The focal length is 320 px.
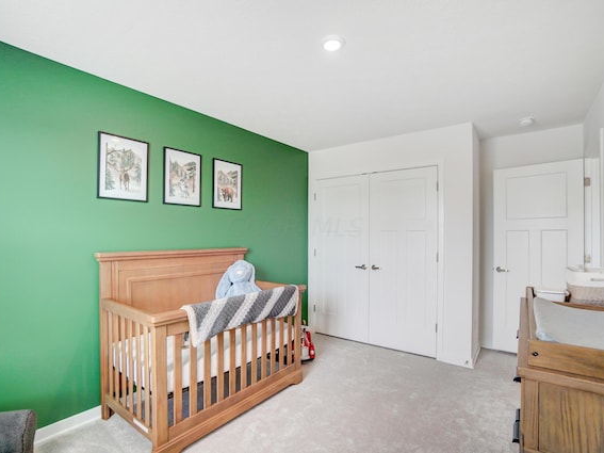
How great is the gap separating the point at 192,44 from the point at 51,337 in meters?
1.90

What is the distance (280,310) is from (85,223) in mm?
1428

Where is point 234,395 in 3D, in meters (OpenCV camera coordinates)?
(-0.44, 1.10, 2.05)

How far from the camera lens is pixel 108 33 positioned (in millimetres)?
1614

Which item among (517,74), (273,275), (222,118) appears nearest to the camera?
(517,74)

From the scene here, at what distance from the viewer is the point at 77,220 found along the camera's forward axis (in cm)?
197

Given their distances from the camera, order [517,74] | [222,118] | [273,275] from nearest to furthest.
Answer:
1. [517,74]
2. [222,118]
3. [273,275]

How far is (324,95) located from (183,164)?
1243 mm

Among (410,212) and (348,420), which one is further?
(410,212)

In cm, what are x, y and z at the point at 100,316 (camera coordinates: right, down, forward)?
(-132, 59, 204)

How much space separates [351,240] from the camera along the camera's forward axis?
12.1 feet

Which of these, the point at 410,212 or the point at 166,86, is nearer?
the point at 166,86

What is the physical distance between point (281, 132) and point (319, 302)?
2.07 m

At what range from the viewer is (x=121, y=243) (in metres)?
2.17

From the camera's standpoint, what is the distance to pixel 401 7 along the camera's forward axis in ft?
4.72

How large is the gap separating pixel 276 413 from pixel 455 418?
118 cm

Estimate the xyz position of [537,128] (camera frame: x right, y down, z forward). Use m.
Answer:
(2.25, -0.94, 3.08)

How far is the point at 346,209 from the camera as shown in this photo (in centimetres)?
371

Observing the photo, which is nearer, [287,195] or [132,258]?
[132,258]

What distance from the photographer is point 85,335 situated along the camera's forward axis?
2.01m

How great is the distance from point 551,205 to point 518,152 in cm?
63

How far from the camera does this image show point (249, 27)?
158 cm

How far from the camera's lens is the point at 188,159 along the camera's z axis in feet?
8.51
